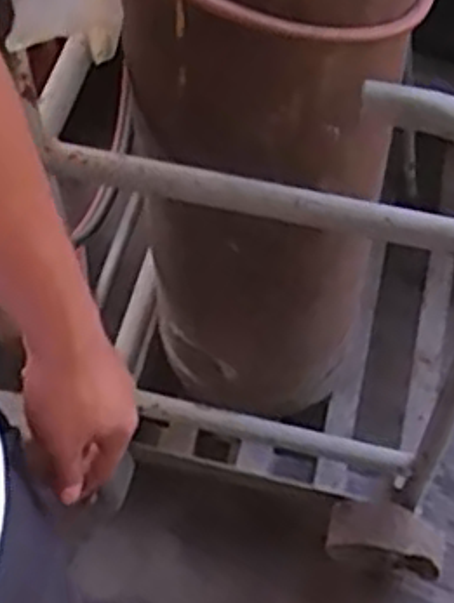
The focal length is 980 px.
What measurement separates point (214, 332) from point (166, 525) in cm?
32.0

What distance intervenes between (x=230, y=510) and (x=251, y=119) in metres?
0.698

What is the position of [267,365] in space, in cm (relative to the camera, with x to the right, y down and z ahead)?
(4.5, 7.0, 113.7)

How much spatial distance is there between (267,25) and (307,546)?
81.1 centimetres

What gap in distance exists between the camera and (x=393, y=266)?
143.1 cm

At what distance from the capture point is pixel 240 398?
1.199 m

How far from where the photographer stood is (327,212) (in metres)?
0.734

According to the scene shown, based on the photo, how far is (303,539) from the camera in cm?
130.2

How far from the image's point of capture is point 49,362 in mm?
579

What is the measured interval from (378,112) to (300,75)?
11.1 cm

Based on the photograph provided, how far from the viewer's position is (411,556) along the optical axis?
1.205 meters

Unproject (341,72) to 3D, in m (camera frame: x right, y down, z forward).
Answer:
(0.087, -0.173, 0.727)

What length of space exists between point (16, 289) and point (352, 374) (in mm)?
882

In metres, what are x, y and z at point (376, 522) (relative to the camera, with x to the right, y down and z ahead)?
(0.173, 0.251, 1.192)

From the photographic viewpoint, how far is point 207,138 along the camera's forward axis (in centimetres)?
80.7

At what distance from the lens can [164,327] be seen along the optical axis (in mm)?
1211

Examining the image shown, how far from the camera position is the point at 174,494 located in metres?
1.336

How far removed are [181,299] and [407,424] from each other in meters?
0.380
